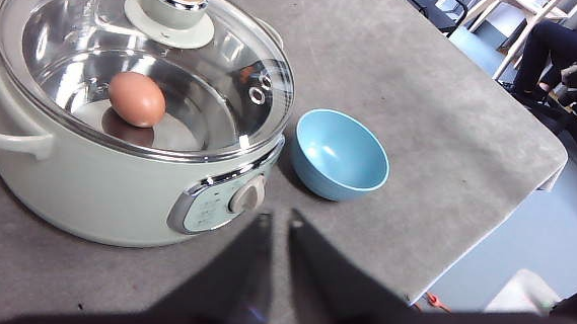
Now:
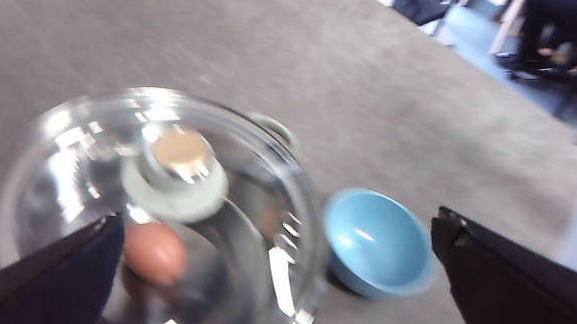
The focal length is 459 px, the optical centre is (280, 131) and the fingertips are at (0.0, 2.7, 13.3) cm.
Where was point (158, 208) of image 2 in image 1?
[152, 33]
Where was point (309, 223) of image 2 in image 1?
[281, 91]
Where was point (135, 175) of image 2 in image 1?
[136, 8]
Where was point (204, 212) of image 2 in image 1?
[190, 48]
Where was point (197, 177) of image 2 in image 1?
[188, 7]
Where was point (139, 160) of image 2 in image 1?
out of view
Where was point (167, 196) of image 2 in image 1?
[161, 25]
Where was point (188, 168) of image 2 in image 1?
[183, 1]
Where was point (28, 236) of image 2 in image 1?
[34, 57]
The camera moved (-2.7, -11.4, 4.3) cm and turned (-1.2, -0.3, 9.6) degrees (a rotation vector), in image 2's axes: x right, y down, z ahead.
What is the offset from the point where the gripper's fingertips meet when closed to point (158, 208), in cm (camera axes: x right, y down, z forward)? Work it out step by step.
In image 1: (152, 33)
Lens distortion: small
With the camera's turn undone = (152, 33) rotated by (1.2, 0.3, -9.6) degrees = (139, 46)
Shift in y = 46 - 208 = -162 px
Pixels from centre = 46 - 131 = -85 px
Depth = (focal length * move down - pixels from centre * move ahead) / shift = (459 * (-11.4) - (-85) * 4.3) / (-162) = (-5232.6 - (-365.5)) / (-162) = -4867.1 / (-162) = 30.0 cm
Right of the camera = (x - centre x) * depth / focal length = (158 - 280) * 30.0 / 459 = -8.0 cm
Down from the camera = (y - centre y) * depth / focal length = (208 - 131) * 30.0 / 459 = 5.0 cm
Offset = (right, down, depth) - fingertips = (-8.0, 5.0, 30.0) - (0.0, 2.7, 13.3) = (-8.0, 2.3, 16.7) cm
Would the fingertips close on that exact spot? no
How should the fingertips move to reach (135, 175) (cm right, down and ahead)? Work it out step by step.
In image 1: (136, 8)
Lens distortion: small
With the camera's turn undone = (136, 8) rotated by (1.2, 0.3, -9.6) degrees = (119, 24)
Shift in y = 24 - 175 = -151 px
Pixels from centre = 24 - 131 = -107 px
Depth = (focal length * move down - pixels from centre * move ahead) / shift = (459 * (-11.4) - (-107) * 4.3) / (-151) = (-5232.6 - (-460.1)) / (-151) = -4772.5 / (-151) = 31.6 cm
Right of the camera = (x - centre x) * depth / focal length = (135 - 280) * 31.6 / 459 = -10.0 cm
Down from the camera = (y - centre y) * depth / focal length = (175 - 131) * 31.6 / 459 = 3.0 cm
Offset = (right, down, depth) - fingertips = (-10.0, 3.0, 31.6) - (0.0, 2.7, 13.3) = (-10.0, 0.3, 18.3) cm
Would the fingertips close on that exact spot? no
